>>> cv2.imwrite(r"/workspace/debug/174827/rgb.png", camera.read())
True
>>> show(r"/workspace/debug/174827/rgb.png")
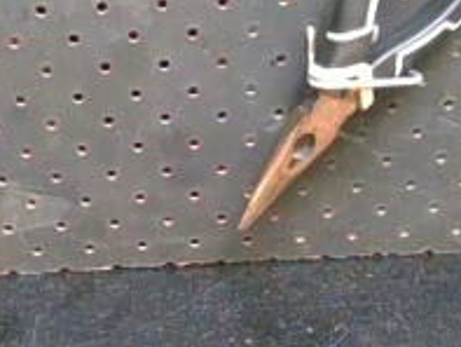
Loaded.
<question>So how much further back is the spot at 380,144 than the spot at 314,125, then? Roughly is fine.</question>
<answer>About 5 cm</answer>
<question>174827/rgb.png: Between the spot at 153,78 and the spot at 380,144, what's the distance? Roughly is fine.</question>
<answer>About 11 cm</answer>
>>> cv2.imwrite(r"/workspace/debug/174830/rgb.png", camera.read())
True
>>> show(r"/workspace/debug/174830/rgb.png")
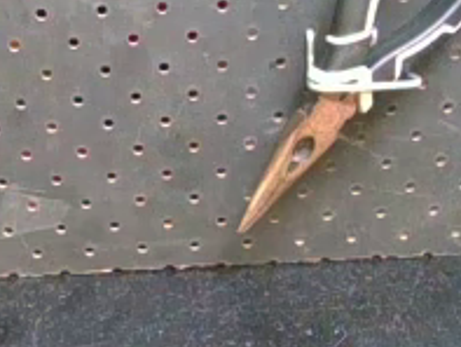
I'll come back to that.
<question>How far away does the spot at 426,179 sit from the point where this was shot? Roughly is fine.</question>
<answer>About 38 cm</answer>
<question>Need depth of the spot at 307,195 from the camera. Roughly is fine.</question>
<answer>About 38 cm</answer>
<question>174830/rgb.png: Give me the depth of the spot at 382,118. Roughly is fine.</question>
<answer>About 36 cm</answer>
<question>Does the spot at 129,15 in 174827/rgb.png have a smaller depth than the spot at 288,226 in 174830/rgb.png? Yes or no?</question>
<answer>Yes</answer>
